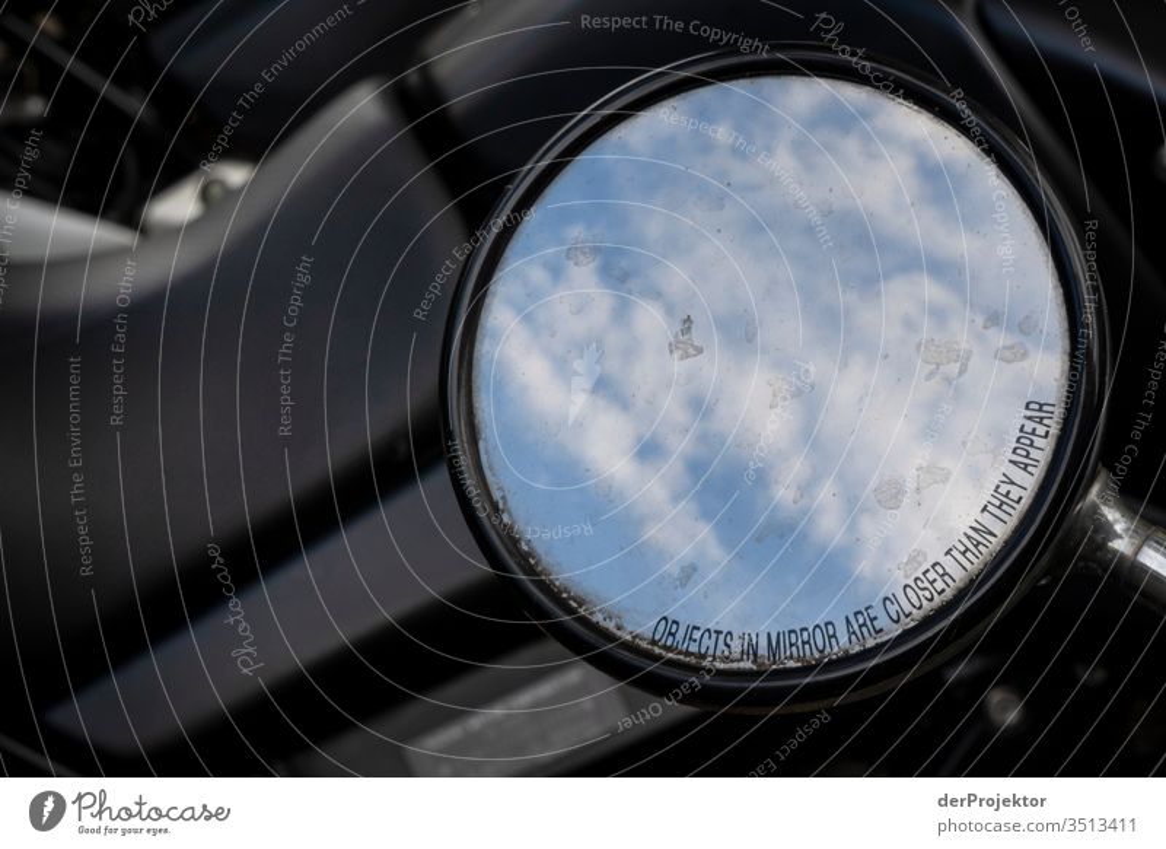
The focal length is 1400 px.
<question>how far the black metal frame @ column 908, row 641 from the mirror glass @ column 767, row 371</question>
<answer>It comes to 4.6 cm.</answer>
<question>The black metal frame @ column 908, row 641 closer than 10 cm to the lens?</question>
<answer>no</answer>
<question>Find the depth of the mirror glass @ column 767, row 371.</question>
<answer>Estimated at 22.0 cm.</answer>
